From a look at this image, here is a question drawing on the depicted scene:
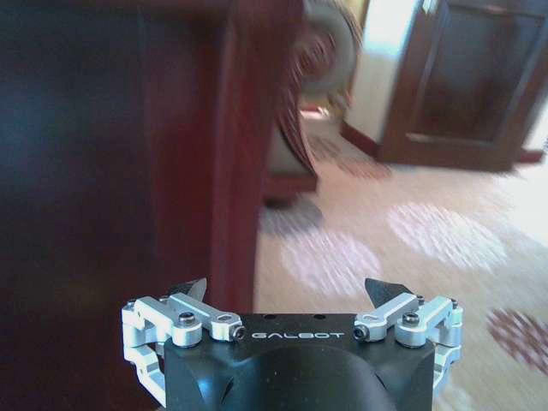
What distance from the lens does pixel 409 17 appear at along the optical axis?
62.92 inches

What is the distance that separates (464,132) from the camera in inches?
70.24

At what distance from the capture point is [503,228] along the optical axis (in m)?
1.380

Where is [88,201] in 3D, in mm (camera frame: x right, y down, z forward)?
(-224, -8, 411)

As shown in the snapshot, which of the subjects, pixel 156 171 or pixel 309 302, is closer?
pixel 156 171

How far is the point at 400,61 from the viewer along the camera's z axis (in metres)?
1.653

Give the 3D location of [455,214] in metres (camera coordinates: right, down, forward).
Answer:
(0.800, 0.027, 1.433)

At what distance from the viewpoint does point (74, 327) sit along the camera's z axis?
18.78 inches

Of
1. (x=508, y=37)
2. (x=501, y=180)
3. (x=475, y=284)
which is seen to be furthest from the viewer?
(x=501, y=180)

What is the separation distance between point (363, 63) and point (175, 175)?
1897mm

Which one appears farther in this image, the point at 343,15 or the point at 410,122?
the point at 410,122

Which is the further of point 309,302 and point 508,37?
point 508,37

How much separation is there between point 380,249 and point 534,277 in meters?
0.521

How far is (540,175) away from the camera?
6.429 feet

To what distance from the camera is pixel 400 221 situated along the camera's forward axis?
1328 millimetres

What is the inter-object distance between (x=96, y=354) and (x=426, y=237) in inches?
44.96

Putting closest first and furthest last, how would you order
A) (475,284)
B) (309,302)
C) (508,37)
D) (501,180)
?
(309,302) → (475,284) → (508,37) → (501,180)

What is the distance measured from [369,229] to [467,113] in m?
0.997

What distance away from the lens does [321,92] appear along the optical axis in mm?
1079

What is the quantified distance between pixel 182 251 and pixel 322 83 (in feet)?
2.632

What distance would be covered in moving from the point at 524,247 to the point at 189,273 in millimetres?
1347

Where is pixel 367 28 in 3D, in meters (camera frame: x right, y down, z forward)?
(0.572, -1.052, 1.946)

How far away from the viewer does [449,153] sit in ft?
6.018
